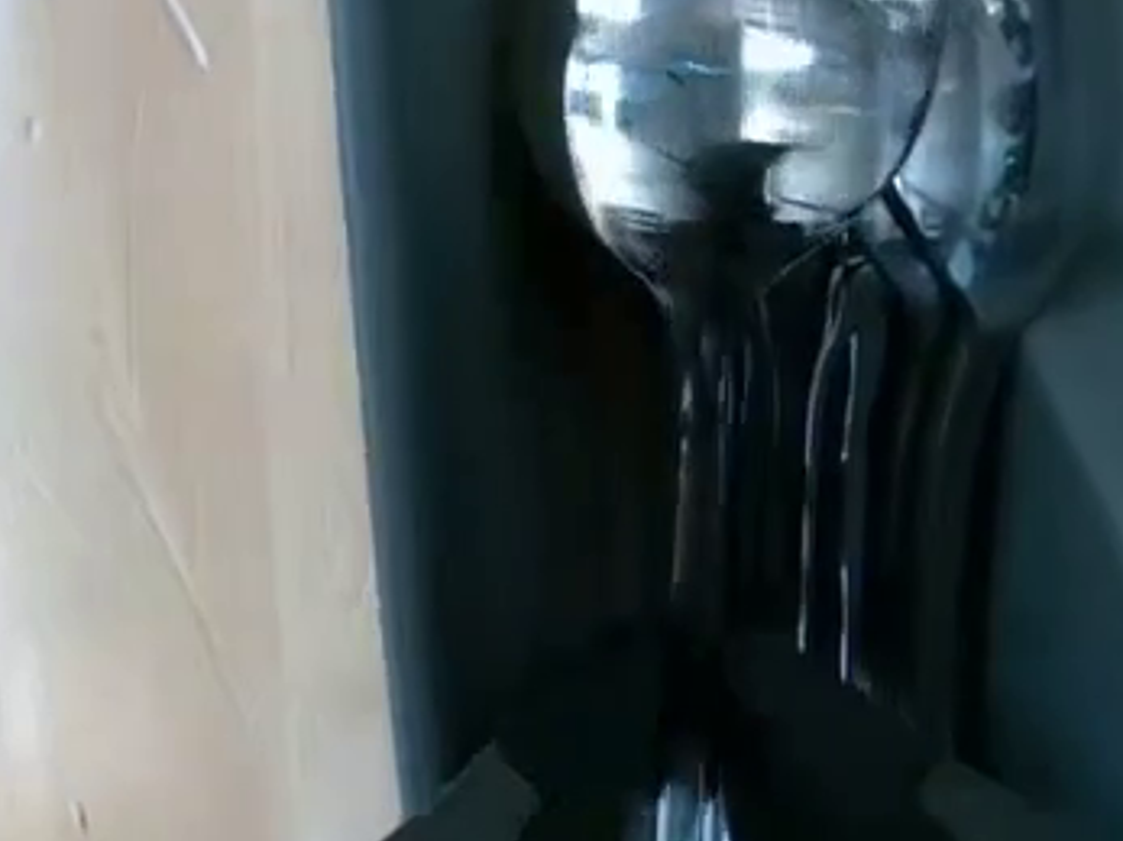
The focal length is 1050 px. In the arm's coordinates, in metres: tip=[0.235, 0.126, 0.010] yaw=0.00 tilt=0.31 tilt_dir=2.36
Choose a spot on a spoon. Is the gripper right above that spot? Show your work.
Spoon: pixel (707, 270)
Going straight down, the gripper lands at: (711, 619)
Error right in the picture ≈ 0.002 m
Error up in the picture ≈ 0.040 m
Picture right, in the arm's axes = (cos(yaw), sin(yaw)) = (cos(0.00), sin(0.00)) = (1.000, 0.000)
Picture up, in the arm's axes = (-sin(yaw), cos(yaw)) = (0.000, 1.000)
Move = error right × picture right + error up × picture up = 0.002 × (1.000, 0.000) + 0.040 × (0.000, 1.000) = (0.002, 0.040) m
Target = tip + move = (0.235, 0.126) + (0.002, 0.040) = (0.237, 0.166) m
Length of the move = √(0.002² + 0.040²) = 0.040 m
Lined up (within 0.02 m)? 0.040 ≥ 0.02, so no
